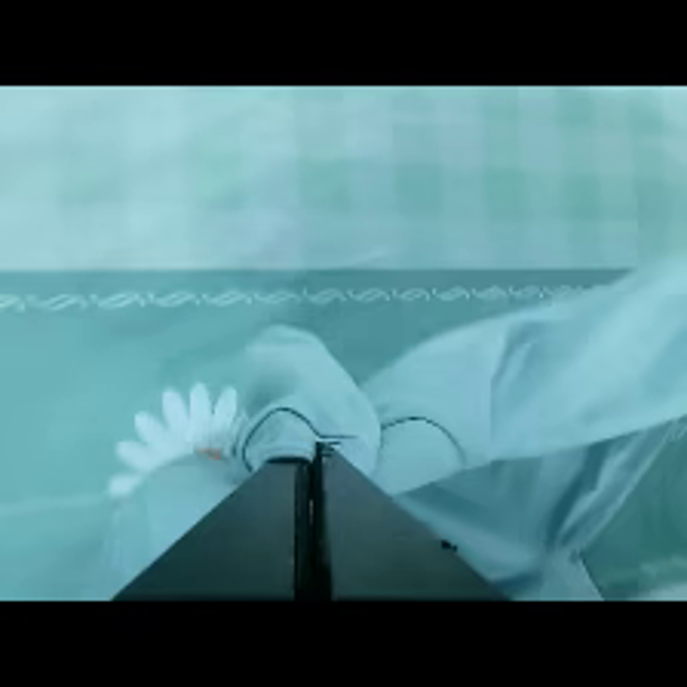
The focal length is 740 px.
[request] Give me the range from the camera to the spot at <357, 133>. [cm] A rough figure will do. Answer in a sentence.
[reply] Relative to the camera, the spot at <357, 133> sits at a depth of 52 centimeters.
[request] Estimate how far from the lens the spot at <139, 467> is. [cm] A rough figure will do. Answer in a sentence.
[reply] The camera is separated from the spot at <139, 467> by 44 centimeters.
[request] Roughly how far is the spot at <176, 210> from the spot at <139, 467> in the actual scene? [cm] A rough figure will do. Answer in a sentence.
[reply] The direct distance between the spot at <176, 210> and the spot at <139, 467> works out to 16 centimeters.
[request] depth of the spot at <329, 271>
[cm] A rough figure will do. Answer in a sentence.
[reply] Relative to the camera, the spot at <329, 271> sits at a depth of 51 centimeters.
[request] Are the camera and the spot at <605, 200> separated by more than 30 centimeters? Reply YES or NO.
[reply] YES
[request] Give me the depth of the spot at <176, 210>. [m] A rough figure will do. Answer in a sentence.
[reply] From the viewpoint of this photo, the spot at <176, 210> is 0.47 meters away.
